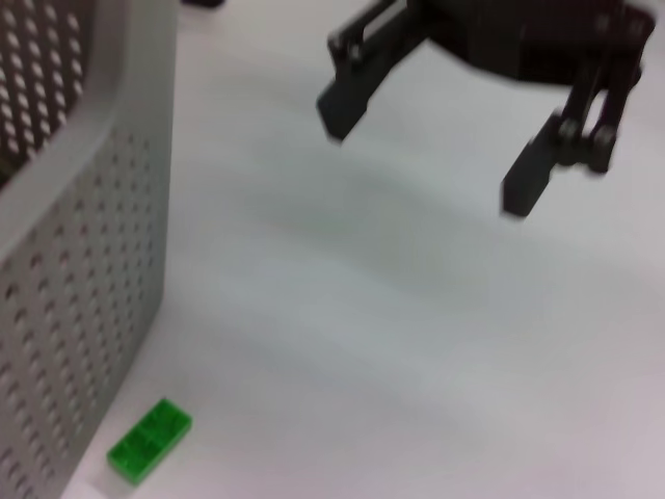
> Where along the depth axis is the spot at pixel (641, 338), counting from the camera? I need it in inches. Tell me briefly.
The spot at pixel (641, 338) sits 13.6 inches from the camera.
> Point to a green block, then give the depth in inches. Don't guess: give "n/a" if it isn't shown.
(151, 442), 9.8 inches
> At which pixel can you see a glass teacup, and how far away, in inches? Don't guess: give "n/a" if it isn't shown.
n/a
